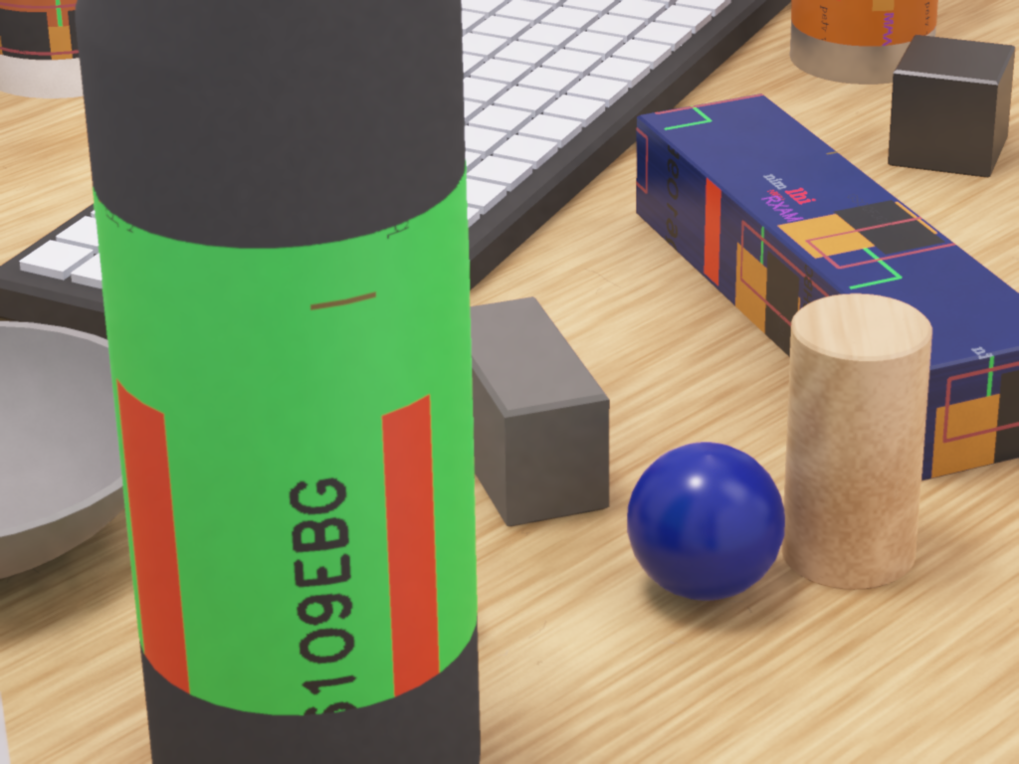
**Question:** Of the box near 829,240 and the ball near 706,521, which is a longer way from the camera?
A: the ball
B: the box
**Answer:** B: the box

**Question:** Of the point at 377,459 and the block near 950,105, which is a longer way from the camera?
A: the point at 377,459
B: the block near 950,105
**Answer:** B: the block near 950,105

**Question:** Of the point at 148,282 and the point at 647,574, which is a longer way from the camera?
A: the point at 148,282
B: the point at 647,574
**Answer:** B: the point at 647,574

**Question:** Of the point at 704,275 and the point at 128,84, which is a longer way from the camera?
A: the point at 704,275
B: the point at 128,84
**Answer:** A: the point at 704,275

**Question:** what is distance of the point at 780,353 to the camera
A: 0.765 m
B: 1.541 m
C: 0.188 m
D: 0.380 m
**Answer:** A: 0.765 m

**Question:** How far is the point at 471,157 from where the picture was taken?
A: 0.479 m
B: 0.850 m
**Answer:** B: 0.850 m

